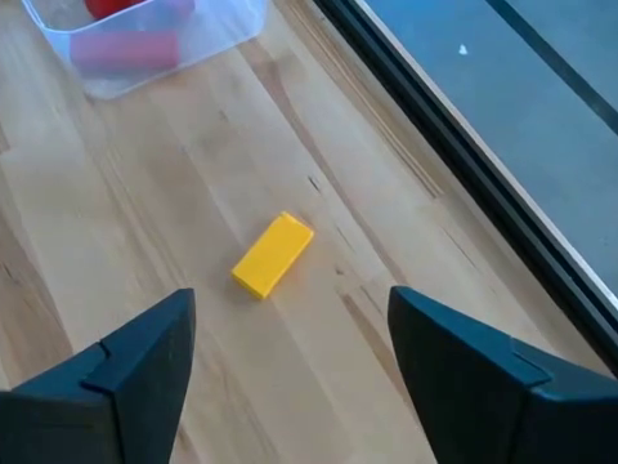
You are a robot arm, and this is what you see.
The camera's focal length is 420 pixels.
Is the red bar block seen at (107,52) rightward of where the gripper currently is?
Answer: No
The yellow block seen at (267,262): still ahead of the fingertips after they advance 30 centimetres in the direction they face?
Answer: No
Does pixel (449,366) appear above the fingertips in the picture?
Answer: No
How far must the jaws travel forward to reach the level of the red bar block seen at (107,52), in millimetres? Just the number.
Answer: 238
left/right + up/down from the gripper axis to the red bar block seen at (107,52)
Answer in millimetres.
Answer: left 122 and up 73
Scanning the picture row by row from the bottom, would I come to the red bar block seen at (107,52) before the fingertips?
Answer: No
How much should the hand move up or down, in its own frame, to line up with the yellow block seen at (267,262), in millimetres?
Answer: down 67
